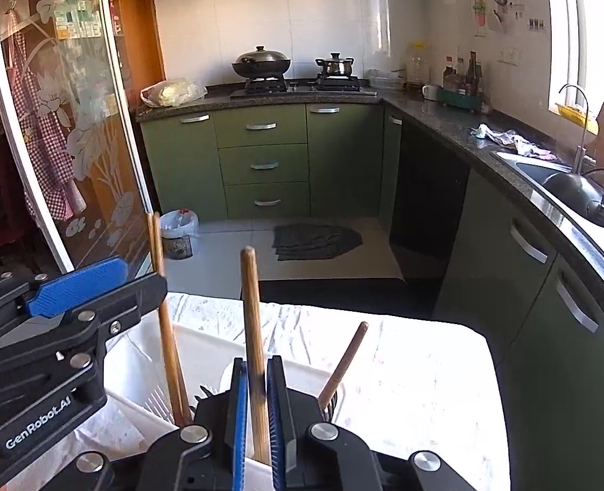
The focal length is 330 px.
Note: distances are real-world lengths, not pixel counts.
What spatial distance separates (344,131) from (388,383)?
4.982 ft

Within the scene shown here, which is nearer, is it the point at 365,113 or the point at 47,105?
the point at 47,105

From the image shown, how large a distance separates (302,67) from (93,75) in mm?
1273

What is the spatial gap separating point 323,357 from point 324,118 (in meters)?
1.472

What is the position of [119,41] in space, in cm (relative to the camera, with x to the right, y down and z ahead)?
(-87.5, -110.8, 129.5)

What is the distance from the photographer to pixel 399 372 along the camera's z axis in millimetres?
345

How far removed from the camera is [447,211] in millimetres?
1007

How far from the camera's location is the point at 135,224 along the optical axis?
1.576 m

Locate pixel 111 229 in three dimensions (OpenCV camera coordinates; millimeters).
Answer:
(-860, -95, 1340)

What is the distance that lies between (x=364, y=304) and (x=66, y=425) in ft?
4.769

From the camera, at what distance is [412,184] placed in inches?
51.66

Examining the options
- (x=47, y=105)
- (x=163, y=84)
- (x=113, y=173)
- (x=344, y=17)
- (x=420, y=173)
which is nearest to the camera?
(x=47, y=105)

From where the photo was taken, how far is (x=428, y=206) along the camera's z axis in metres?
1.169

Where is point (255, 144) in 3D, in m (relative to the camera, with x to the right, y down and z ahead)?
(-0.230, -0.533, 1.677)

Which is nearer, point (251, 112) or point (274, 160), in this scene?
point (251, 112)

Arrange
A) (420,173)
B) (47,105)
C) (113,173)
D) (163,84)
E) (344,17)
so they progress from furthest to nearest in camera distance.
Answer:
(344,17) > (163,84) > (113,173) > (420,173) > (47,105)

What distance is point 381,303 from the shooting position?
4.811ft

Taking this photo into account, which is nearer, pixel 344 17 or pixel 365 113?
pixel 365 113

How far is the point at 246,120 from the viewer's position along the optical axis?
5.247ft

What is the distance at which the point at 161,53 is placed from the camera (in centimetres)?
179.5

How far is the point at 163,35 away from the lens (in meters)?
1.730

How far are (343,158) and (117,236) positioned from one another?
121.9 cm

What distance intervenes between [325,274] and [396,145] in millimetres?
717
